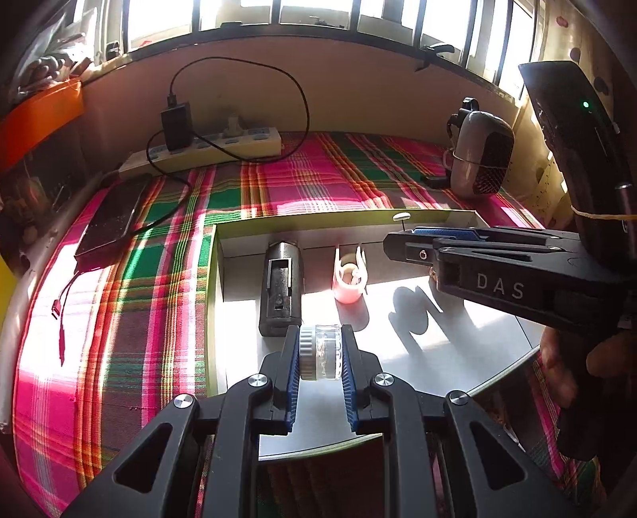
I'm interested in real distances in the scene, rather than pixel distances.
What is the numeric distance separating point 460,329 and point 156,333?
0.22 meters

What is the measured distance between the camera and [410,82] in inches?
14.42

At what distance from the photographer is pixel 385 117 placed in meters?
0.43

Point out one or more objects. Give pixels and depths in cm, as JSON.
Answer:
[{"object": "dark rectangular block", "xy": [281, 289], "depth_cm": 14.5}, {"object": "phone", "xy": [112, 217], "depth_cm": 19.6}, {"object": "ribbed white cap", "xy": [321, 351], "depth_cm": 10.3}, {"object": "pink clip", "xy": [350, 279], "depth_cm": 16.7}]

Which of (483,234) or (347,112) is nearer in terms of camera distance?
(483,234)

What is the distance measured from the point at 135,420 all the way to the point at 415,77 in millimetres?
634

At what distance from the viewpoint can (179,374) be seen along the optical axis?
0.401ft

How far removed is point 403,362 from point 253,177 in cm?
25.4

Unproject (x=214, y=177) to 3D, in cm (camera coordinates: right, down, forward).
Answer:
(-13.1, -11.7, 27.4)

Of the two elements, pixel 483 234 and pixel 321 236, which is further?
pixel 321 236

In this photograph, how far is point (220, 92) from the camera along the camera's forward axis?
31.9 centimetres

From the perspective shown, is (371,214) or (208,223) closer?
(371,214)

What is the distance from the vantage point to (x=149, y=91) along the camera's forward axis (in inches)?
10.44

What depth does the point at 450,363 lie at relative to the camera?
0.463ft

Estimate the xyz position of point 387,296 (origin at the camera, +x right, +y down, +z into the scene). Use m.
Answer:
(0.051, 0.019, 0.174)

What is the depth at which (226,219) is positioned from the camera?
0.704 feet

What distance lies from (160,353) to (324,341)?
11.1 cm

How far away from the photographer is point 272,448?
0.10 meters
